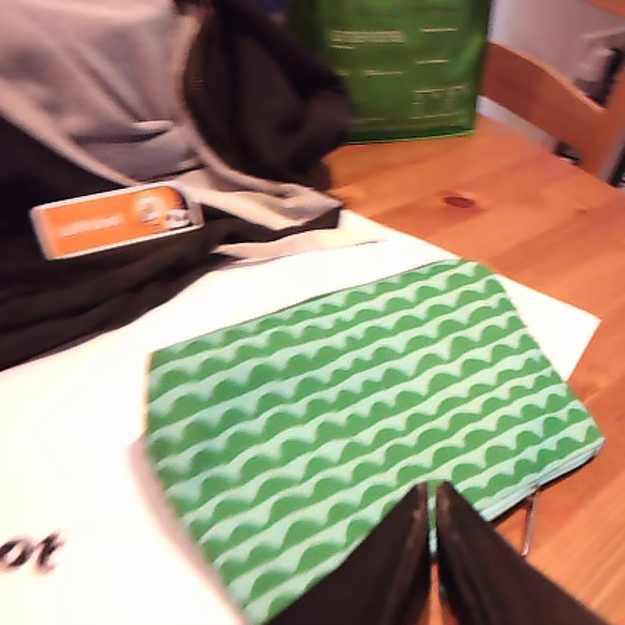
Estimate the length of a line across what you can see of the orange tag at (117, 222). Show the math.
Real size ≈ 3.8 cm
Edges: (111, 190), (122, 246)
Size in the image = √((122 - 111)² + (246 - 190)²) = 57 px
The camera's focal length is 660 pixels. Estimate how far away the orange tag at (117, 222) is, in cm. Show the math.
Distance = focal length × real size / size in the image = 660 × 3.8 / 57 = 44.0 cm
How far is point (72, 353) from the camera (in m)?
0.381
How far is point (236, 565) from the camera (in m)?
0.284
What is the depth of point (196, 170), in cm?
50.5
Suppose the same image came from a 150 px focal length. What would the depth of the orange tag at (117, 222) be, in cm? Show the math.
Distance = focal length × real size / size in the image = 150 × 3.8 / 57 = 10.0 cm
